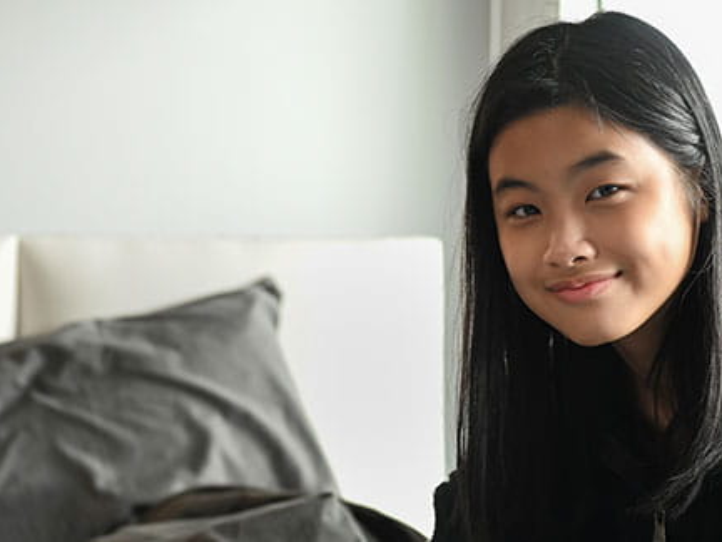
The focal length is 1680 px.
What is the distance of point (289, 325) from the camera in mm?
2787

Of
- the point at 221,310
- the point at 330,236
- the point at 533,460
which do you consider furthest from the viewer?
the point at 330,236

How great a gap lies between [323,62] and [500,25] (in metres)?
0.38

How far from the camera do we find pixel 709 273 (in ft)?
3.97

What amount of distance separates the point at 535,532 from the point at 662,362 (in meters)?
0.21

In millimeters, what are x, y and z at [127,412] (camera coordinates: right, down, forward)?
(-334, 202, 2405)

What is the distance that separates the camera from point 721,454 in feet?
3.91

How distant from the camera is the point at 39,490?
7.45ft

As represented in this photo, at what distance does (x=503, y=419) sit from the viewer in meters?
1.39

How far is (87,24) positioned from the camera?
120 inches

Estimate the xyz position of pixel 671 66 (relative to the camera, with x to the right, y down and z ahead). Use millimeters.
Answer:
(224, -148, 1208)

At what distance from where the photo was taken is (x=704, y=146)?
1210 millimetres

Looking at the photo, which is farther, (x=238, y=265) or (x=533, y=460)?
(x=238, y=265)

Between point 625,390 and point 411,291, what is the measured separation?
1.52 meters

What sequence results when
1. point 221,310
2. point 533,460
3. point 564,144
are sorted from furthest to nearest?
point 221,310
point 533,460
point 564,144

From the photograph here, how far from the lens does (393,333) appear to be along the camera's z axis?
2.86m

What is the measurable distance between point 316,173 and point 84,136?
45 cm

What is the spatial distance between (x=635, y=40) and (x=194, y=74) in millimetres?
1986

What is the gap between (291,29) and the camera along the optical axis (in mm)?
3205

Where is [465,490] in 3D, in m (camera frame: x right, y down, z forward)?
(0.09, 0.19, 1.43)

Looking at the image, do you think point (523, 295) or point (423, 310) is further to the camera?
point (423, 310)

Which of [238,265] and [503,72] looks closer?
[503,72]

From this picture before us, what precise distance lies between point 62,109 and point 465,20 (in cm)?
85
